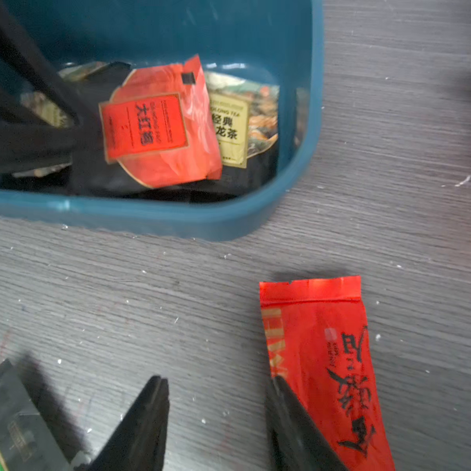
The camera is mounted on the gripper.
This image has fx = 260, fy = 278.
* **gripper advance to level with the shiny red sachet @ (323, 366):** 26 millimeters
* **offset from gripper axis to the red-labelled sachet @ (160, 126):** left 35 millimeters and up 74 millimeters
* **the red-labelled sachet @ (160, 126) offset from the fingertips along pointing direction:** 91 millimeters
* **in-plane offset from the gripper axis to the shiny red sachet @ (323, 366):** right 48 millimeters and down 22 millimeters
